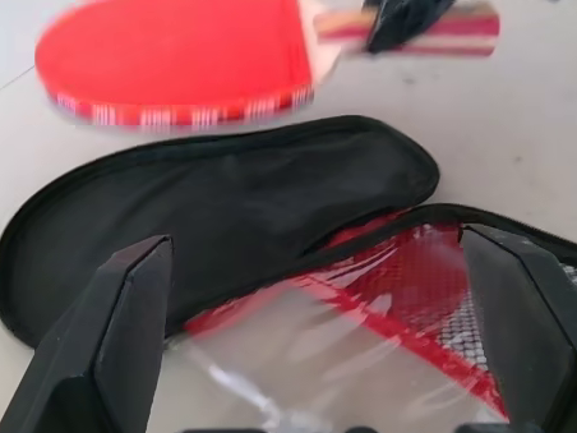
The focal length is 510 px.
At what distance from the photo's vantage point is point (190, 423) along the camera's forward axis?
0.222 metres

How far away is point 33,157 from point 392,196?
26.2 cm

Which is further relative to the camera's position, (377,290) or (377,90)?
(377,90)

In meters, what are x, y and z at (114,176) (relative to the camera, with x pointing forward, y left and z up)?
(0.349, 0.121, 0.028)

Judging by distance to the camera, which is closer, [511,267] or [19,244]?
[511,267]

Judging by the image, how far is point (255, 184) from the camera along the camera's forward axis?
337 mm

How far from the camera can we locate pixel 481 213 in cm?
29.9

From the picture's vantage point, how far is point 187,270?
0.937 ft

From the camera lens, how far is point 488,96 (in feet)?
1.318

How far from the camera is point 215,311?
265 mm

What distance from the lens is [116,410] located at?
0.081 metres

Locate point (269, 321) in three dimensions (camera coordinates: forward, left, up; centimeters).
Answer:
(26.0, 1.0, -5.4)

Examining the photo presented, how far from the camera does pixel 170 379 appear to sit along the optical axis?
23.8 cm

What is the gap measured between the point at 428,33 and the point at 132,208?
20.7cm

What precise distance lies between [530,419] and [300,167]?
0.891ft

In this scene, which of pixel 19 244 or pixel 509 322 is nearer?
pixel 509 322

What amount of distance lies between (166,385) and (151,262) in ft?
0.477
